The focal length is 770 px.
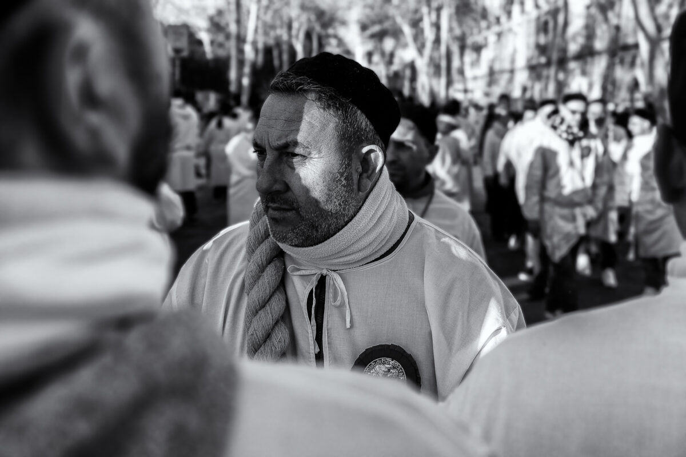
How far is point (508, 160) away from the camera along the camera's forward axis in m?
10.7

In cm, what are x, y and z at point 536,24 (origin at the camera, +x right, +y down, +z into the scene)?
(1068, -1128, 4225)

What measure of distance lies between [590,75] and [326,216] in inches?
1151

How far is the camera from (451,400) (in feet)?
4.24

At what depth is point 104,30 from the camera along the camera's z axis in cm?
73

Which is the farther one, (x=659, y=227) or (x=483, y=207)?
(x=483, y=207)

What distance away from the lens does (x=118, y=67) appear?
29.2 inches

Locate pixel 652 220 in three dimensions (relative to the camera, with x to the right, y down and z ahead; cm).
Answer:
(318, -8, 786)

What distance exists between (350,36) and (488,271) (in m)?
52.3

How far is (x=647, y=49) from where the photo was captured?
34.1 feet

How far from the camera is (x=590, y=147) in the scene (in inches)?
304

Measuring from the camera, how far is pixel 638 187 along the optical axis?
8891mm

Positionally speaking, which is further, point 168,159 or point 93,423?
point 168,159

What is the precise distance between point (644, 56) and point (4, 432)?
39.2 ft

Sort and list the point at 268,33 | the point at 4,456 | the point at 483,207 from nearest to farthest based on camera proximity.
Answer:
the point at 4,456, the point at 483,207, the point at 268,33

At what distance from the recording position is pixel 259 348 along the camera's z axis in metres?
2.32

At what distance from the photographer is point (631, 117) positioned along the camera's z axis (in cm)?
988

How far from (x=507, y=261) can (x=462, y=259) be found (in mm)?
8268

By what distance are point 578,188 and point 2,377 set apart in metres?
7.37

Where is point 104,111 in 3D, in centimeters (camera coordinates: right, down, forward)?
(-23, -11, 73)

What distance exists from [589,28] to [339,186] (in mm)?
30061

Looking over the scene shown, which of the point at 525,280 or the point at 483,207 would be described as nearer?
the point at 525,280

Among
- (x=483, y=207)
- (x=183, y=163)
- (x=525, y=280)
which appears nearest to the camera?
(x=525, y=280)
